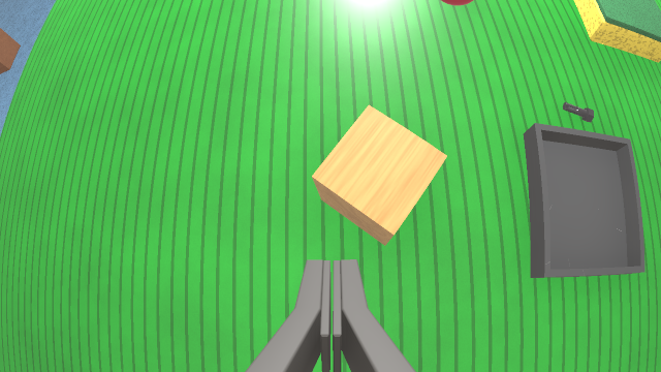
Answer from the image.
Which way is the cube at (377, 174) from the hand, and how far along each of the hand's axes in m? Format: JSON Count left and up and forward as positive.
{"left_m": -0.020, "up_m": 0.025, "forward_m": 0.044}
Q: how far are the fingertips from the tray at (583, 204) in m? Format: JSON
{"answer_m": 0.176}
The bolt at (578, 112), the sponge at (624, 25): which is nearer to the fingertips? Format: JSON
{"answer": "bolt"}
Do you need to move left to be aligned with the point at (594, 39)? Format: JSON
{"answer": false}
Please give the horizontal and the vertical move that line up the jaws with the point at (212, 90). (in m) Format: JSON Use signs: + is left and up.
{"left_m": 0.086, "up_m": 0.051}
How far left or right of the fingertips is the point at (60, 245) in m? Format: JSON Count left as positive.
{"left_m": 0.210}
